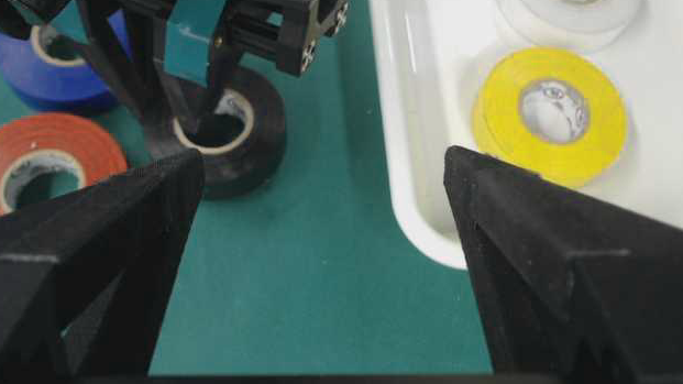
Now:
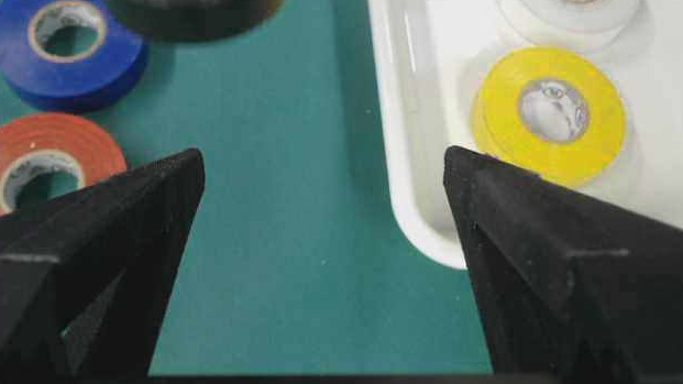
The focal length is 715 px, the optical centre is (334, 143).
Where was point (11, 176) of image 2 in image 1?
[11, 176]
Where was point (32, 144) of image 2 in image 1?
[33, 144]
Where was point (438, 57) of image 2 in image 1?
[438, 57]
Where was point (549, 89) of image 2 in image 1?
[549, 90]
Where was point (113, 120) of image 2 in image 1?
[114, 121]
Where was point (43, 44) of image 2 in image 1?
[46, 46]
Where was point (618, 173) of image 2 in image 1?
[619, 173]
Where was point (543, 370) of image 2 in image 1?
on the gripper
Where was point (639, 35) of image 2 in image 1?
[640, 35]
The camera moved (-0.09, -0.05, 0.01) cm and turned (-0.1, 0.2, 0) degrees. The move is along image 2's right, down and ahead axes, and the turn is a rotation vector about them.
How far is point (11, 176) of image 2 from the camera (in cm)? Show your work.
In image 1: (11, 176)
Lens distortion: small
Corrected for the turn = (11, 176) rotated by (0.1, -0.2, 0) degrees = (8, 175)
Shift in x = 8 − 11 = -3 px, too small to triangulate
Estimated depth ≈ 30.1 cm
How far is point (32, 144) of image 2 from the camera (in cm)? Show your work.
In image 1: (33, 144)
Lens distortion: small
Corrected for the turn = (33, 144) rotated by (0.1, -0.2, 0) degrees = (30, 143)
Shift in x = 30 − 32 = -2 px, too small to triangulate
Estimated depth ≈ 30.8 cm
